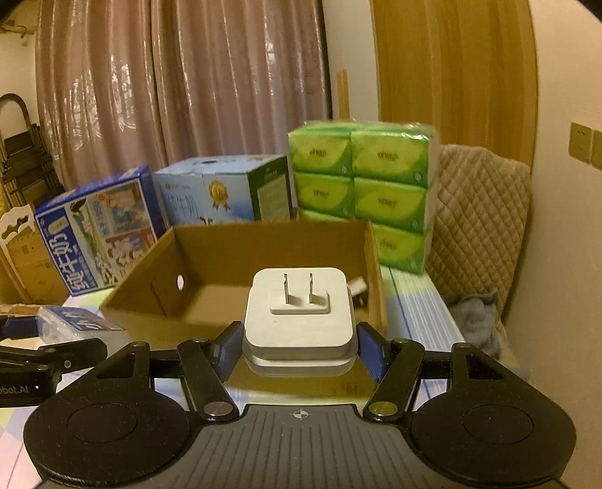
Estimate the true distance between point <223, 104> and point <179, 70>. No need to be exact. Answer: Roughly 312mm.
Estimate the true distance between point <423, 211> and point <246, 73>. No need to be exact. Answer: Roughly 1190mm.
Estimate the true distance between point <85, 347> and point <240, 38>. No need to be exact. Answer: Roughly 1446mm.
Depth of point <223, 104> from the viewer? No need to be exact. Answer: 1227mm or so.
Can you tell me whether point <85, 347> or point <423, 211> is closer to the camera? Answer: Point <85, 347> is closest.
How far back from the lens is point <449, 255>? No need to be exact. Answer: It's about 645mm away.
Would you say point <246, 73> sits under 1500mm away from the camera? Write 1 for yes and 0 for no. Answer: 1
